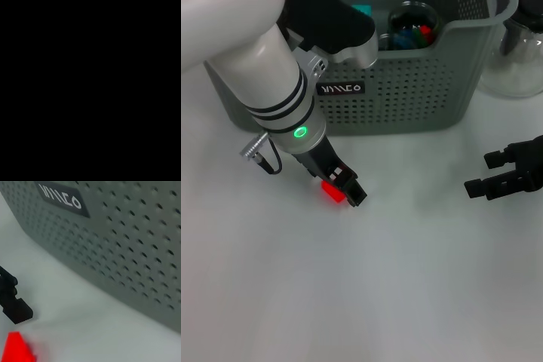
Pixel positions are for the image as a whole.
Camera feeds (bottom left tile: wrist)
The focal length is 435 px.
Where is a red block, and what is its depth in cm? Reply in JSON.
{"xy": [19, 354], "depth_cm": 32.3}
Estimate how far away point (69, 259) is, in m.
0.346
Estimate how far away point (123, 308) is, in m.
0.328
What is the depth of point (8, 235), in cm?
45.6
